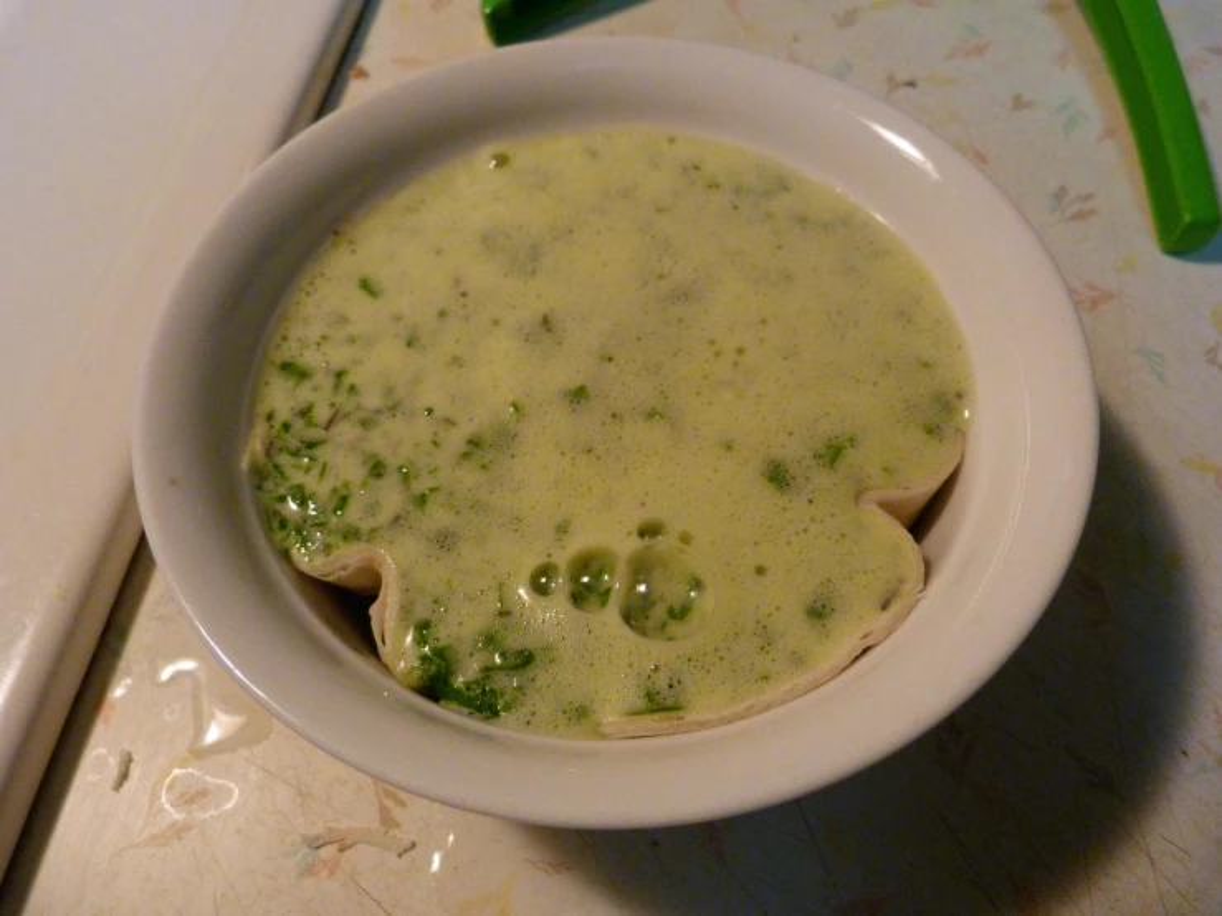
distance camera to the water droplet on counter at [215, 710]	249mm
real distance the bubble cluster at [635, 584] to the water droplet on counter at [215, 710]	93mm
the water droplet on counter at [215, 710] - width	15mm
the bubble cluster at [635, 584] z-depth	211mm
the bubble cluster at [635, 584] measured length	29mm
